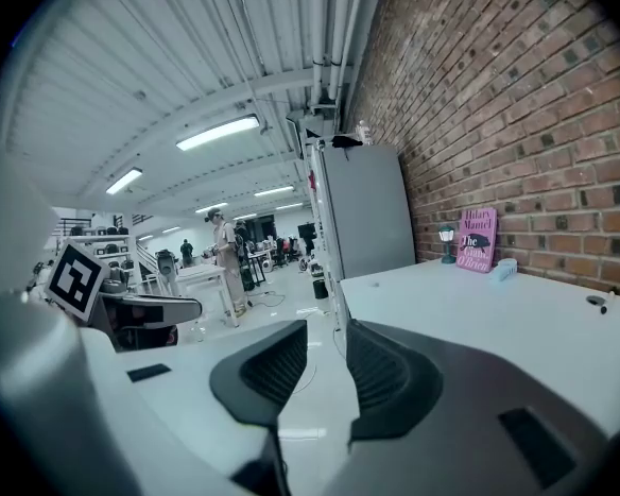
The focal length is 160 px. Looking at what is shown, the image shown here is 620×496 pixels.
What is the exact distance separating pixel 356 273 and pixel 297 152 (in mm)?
2788

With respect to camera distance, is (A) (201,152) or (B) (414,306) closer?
(B) (414,306)

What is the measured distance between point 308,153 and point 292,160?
2.20m

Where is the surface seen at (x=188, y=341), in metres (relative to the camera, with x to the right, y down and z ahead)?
(-1.512, 1.155, 1.594)

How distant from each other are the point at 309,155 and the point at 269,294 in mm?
2517

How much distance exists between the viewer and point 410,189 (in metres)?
0.92

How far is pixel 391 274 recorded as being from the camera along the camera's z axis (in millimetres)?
684

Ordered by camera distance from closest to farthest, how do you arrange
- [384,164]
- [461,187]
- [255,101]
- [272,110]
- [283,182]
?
[461,187] < [384,164] < [255,101] < [272,110] < [283,182]

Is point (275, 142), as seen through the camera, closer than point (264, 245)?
Yes

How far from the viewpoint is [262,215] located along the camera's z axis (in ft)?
12.24

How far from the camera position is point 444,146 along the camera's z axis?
52.7 cm

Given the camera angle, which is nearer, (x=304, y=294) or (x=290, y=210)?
(x=304, y=294)

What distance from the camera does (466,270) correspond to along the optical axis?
0.47 meters

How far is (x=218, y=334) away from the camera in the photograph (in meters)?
1.80

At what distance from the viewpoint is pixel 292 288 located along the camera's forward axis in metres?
3.18

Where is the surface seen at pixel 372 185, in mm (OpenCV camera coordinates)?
(373, -379, 884)

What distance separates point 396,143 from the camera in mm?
918

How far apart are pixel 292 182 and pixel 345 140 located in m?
2.96

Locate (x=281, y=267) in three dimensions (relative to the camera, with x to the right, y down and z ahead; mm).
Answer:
(-714, 485, 4044)

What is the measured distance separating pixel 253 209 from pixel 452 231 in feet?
12.59

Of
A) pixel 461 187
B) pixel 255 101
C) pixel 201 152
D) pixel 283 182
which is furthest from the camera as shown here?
pixel 283 182

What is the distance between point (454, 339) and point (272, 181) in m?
4.02

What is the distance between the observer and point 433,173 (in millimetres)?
661
